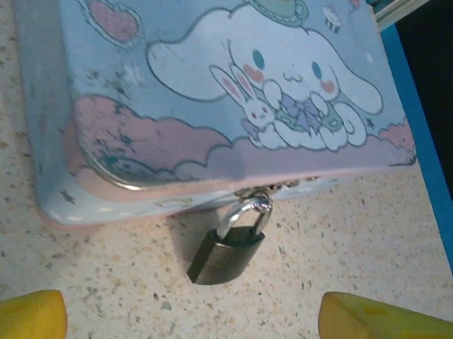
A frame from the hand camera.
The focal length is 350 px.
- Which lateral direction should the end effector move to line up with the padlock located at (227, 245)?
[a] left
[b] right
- b
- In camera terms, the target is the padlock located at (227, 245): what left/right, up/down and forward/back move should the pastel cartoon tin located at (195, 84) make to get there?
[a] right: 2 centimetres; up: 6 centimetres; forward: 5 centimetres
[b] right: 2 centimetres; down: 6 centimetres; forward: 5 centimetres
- b
